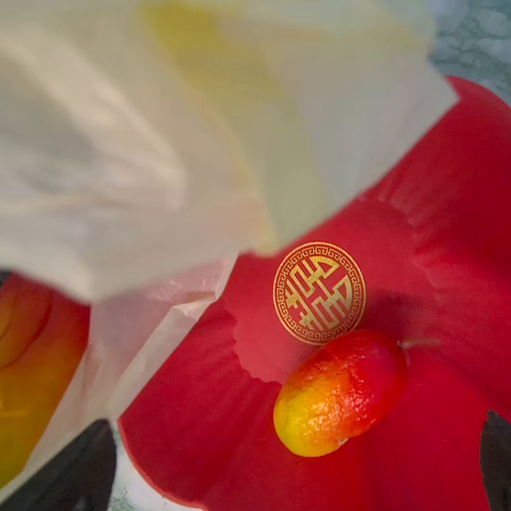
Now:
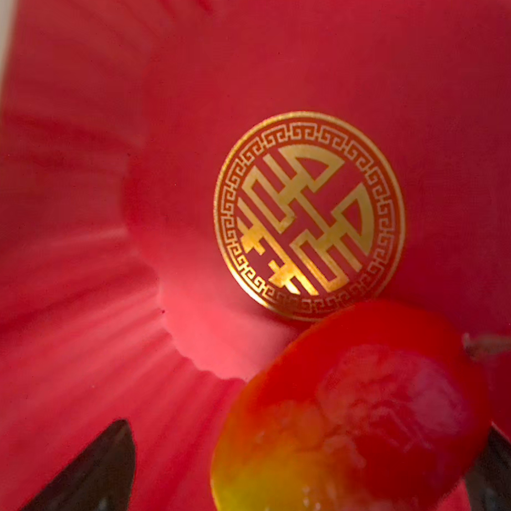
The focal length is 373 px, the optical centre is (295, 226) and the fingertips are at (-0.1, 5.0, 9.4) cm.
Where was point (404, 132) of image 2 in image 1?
[365, 256]
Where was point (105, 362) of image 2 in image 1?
[199, 367]
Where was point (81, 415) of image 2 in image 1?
[183, 397]
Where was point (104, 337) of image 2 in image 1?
[201, 353]
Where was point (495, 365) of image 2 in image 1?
[410, 353]
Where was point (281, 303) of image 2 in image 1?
[304, 335]
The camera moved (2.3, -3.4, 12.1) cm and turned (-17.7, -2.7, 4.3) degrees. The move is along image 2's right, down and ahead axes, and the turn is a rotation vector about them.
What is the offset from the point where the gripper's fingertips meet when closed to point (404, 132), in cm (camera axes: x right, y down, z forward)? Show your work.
In image 1: (365, 256)
Lens distortion: small
With the camera's turn undone = (365, 256) rotated by (17.7, 2.7, -4.3) degrees = (383, 133)
Disparity in x = 383 − 404 = -21 px
Pixels from centre = 383 − 295 = 88 px
Depth = (focal length × move right − pixels from centre × move ahead) / disparity = (373 × 2.3 − 88 × 12.1) / (-21) = (857.9 − 1064.8) / (-21) = -206.9 / (-21) = 9.9 cm
Right of the camera = (x − centre x) × depth / focal length = (404 − 295) × 9.9 / 373 = 2.9 cm
Down from the camera = (y − centre y) × depth / focal length = (132 − 226) × 9.9 / 373 = -2.5 cm
From the fingertips = (right, down, depth) − fingertips = (2.9, -2.5, 9.9) − (-0.1, 5.0, 9.4) = (3.0, -7.5, 0.5) cm
Between the fingers? no
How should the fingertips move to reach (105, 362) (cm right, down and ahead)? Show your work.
In image 1: (199, 367)
Lens distortion: small
With the camera's turn undone = (199, 367) rotated by (17.7, 2.7, -4.3) degrees = (229, 250)
Disparity in x = 229 − 105 = 124 px
Pixels from centre = 229 − 295 = -66 px
Depth = (focal length × move right − pixels from centre × move ahead) / disparity = (373 × 2.3 − (-66) × 12.1) / 124 = (857.9 − (-798.6)) / 124 = 1656.5 / 124 = 13.4 cm
Right of the camera ≈ -6.9 cm
Down from the camera ≈ 4.6 cm
From the fingertips = (right, down, depth) − fingertips = (-6.9, 4.6, 13.4) − (-0.1, 5.0, 9.4) = (-6.8, -0.4, 4.0) cm
Between the fingers? no
